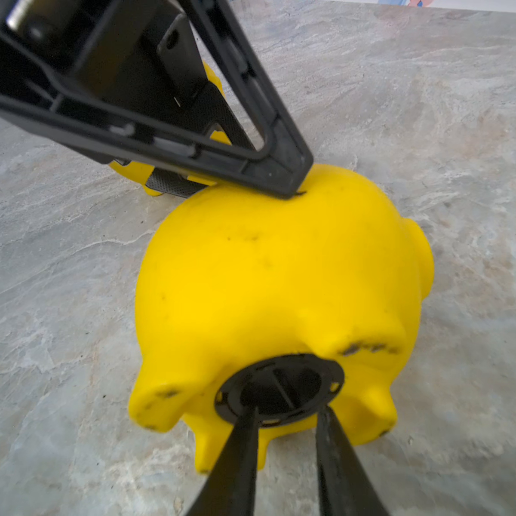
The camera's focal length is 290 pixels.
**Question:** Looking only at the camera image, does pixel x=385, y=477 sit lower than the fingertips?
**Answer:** yes

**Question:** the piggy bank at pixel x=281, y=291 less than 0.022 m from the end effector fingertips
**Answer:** no

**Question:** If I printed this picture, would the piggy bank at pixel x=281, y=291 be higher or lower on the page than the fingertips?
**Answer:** higher

